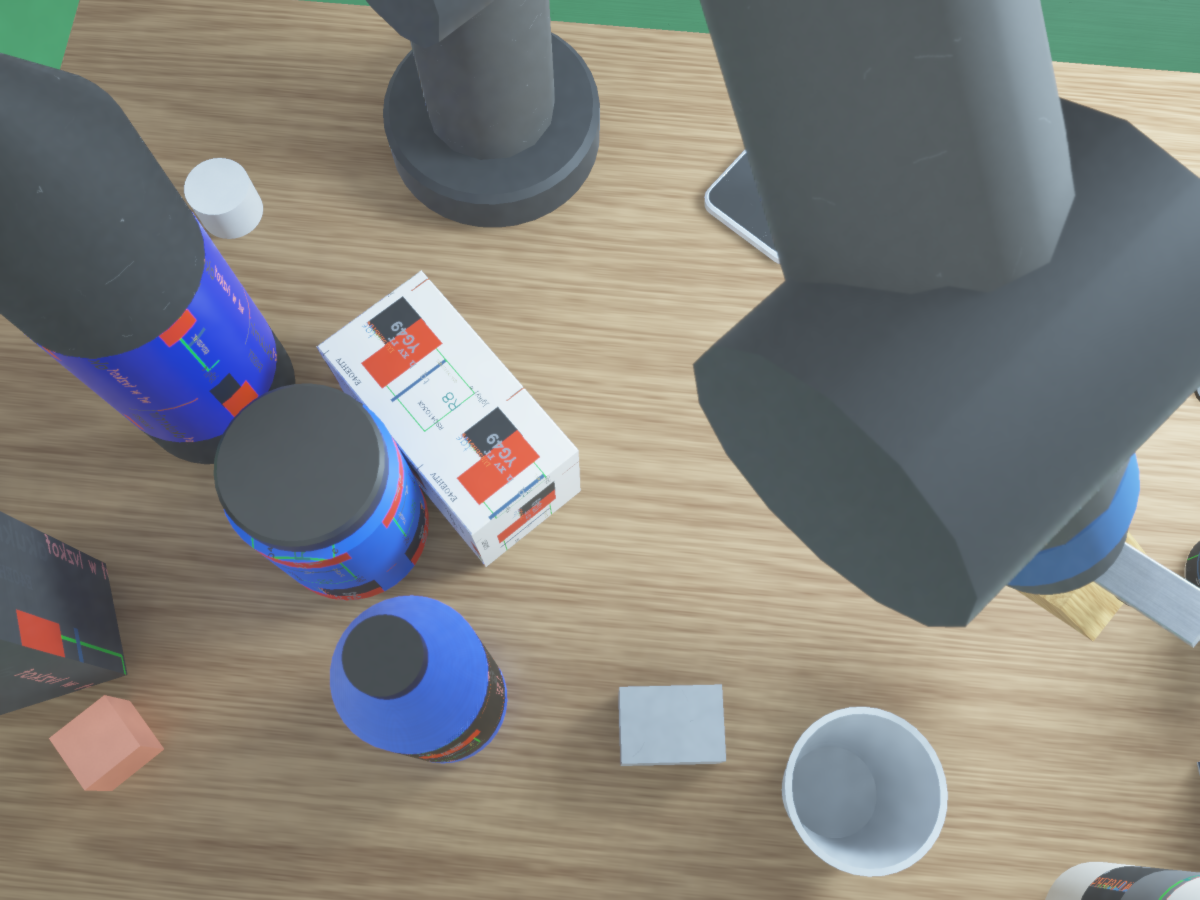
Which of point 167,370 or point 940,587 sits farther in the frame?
point 167,370

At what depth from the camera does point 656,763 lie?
552mm

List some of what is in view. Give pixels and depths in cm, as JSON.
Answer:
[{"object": "block", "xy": [671, 725], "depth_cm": 54.8}, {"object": "jar", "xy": [321, 491], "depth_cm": 49.2}]

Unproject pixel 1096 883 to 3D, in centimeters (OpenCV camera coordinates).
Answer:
(22.9, 20.0, 51.6)

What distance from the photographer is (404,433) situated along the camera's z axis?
0.549 meters

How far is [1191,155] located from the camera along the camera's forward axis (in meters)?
0.685

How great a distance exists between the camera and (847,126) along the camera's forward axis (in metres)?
0.247

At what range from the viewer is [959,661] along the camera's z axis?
59.2 cm

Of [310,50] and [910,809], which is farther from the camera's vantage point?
[310,50]

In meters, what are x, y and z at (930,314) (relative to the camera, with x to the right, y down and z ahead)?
(0.075, -0.031, 0.255)

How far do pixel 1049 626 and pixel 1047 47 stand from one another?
1.347ft

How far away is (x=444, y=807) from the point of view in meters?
0.569

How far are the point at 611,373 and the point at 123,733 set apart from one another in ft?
1.032

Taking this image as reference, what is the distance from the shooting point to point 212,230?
65.9cm

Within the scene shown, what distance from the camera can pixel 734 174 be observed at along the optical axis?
0.670m

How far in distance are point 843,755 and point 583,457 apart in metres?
0.209

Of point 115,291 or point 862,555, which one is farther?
point 115,291

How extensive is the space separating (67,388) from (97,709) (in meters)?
0.191
